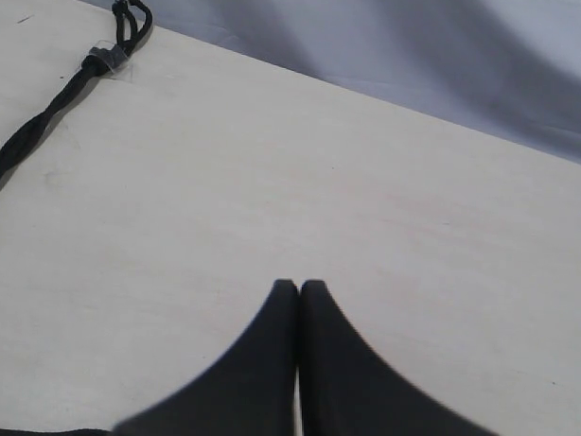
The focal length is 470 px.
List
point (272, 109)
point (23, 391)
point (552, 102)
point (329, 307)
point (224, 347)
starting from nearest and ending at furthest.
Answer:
point (329, 307)
point (23, 391)
point (224, 347)
point (272, 109)
point (552, 102)

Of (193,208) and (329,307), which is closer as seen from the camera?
(329,307)

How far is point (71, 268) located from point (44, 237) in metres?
0.04

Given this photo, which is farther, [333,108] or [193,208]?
[333,108]

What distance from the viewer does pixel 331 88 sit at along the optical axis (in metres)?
0.58

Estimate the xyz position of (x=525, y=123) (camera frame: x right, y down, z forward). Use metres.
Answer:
(0.406, -0.164, 0.811)

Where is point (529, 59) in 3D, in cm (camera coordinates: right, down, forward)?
(37.9, -25.3, 74.1)

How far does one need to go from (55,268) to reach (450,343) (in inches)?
12.41

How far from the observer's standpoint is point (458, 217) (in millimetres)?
485

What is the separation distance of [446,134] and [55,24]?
48.8 centimetres

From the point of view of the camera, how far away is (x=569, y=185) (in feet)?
1.84

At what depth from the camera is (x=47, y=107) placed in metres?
0.44

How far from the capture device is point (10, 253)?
1.158ft

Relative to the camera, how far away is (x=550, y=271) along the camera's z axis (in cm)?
46.5

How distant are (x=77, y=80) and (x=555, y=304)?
20.03 inches

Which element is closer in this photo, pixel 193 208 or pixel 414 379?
pixel 414 379

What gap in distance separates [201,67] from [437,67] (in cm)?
43.1

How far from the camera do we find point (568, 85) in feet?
2.47

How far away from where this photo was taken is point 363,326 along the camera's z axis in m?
0.38

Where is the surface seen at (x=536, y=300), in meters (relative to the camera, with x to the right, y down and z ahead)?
(0.225, 0.075, 0.438)

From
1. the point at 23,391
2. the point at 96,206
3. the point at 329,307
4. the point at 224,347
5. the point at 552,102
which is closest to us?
the point at 329,307

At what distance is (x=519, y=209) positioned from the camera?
1.684 ft

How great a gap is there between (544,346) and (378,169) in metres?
0.22
